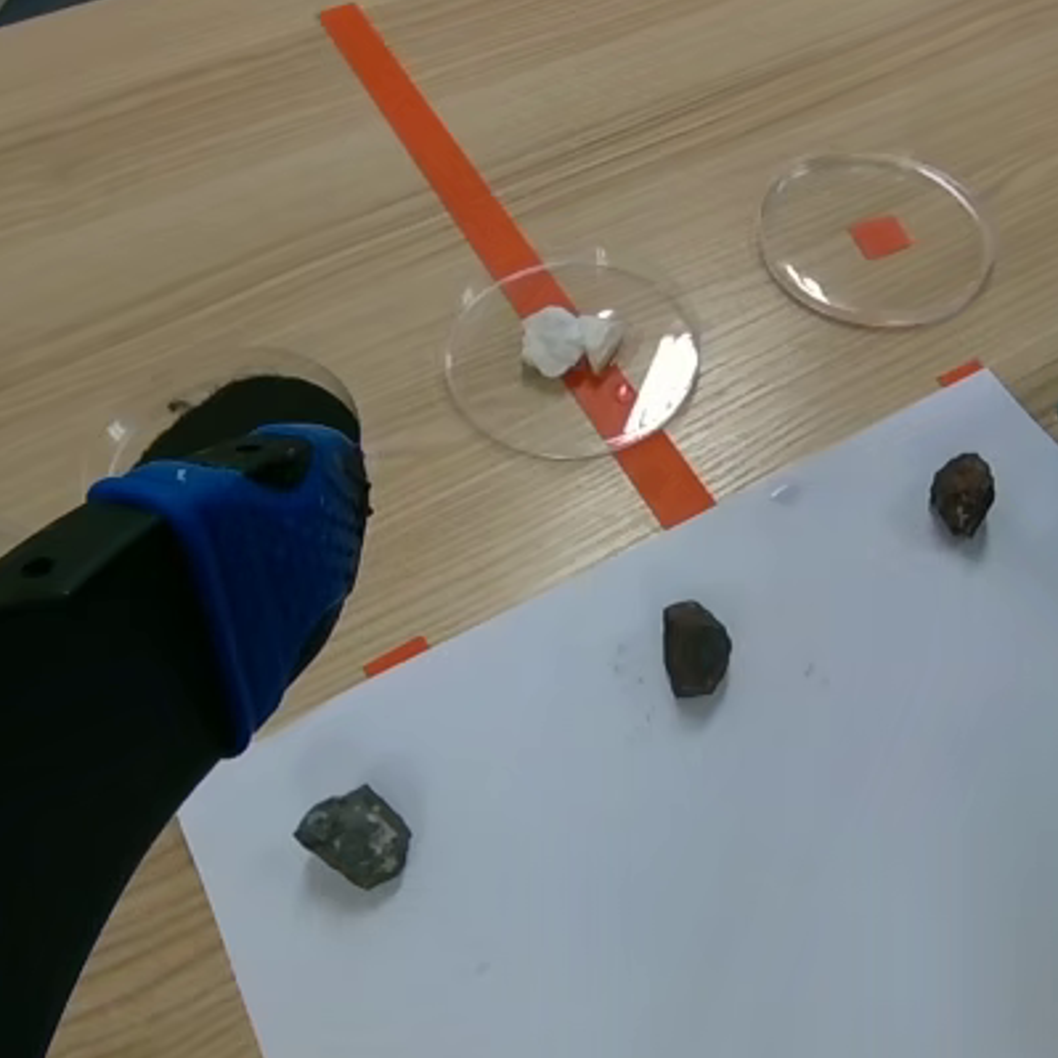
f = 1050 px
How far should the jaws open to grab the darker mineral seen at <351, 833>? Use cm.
about 2.7 cm
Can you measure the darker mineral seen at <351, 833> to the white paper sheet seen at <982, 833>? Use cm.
about 16.6 cm
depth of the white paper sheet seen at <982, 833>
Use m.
about 0.282 m
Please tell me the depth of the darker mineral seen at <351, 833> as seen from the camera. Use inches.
about 10.3 in
